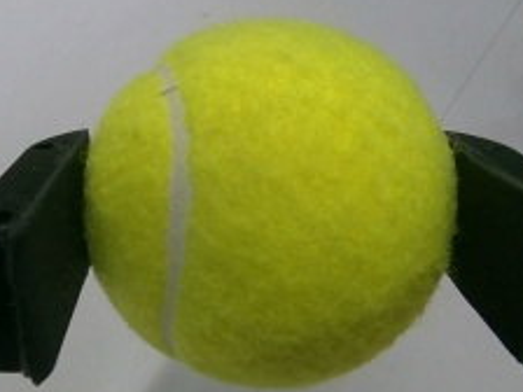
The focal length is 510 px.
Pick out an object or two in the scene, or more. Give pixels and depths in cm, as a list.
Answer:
- fuzzy yellow-green tennis ball [271, 201]: 7.8 cm

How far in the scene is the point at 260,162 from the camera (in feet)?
0.256

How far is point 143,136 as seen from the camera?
84 millimetres

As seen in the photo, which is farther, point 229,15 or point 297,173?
point 229,15

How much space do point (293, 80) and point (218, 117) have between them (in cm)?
1.3

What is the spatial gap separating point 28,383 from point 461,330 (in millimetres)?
162

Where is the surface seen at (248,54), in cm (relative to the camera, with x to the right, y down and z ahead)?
(-0.2, -2.3, 8.4)

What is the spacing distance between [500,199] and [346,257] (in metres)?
0.032

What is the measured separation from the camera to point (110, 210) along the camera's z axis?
3.46 inches

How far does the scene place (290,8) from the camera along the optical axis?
1.004 ft

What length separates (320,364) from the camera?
8.8 cm

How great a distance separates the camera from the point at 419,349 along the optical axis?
0.196m

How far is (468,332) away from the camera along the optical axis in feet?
0.673

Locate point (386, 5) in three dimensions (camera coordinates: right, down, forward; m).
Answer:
(0.078, -0.120, 0.329)

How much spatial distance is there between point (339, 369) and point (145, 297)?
0.037 metres

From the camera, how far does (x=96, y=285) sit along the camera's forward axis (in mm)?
181

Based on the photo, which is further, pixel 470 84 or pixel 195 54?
pixel 470 84

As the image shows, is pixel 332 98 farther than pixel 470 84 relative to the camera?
No
